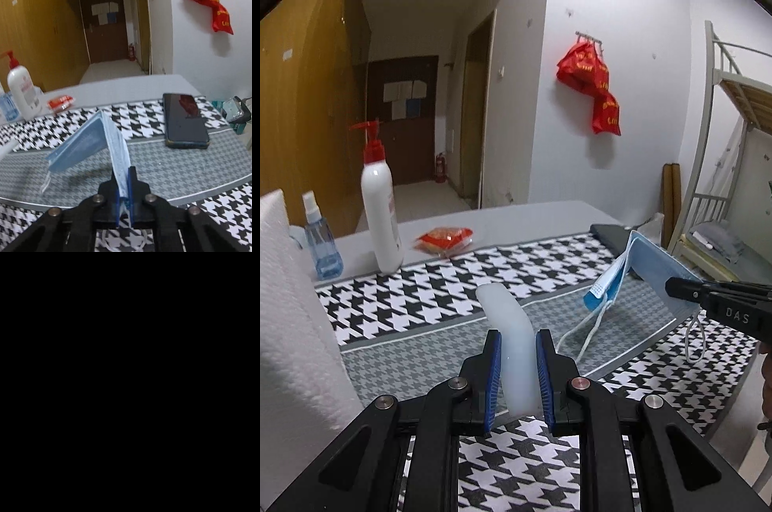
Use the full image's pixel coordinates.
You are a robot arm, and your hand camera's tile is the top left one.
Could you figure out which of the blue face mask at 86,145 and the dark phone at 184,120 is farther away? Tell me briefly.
It would be the dark phone.
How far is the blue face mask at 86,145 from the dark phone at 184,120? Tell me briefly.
About 7.3 in.
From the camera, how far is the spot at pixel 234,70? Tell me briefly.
About 44.5 in.
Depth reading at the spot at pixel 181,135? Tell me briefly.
About 8.8 in from the camera.
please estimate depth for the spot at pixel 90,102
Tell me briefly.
Somewhere near 14.2 in.
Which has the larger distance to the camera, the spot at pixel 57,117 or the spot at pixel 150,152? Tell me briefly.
The spot at pixel 57,117 sits farther back.
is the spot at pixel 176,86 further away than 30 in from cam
no
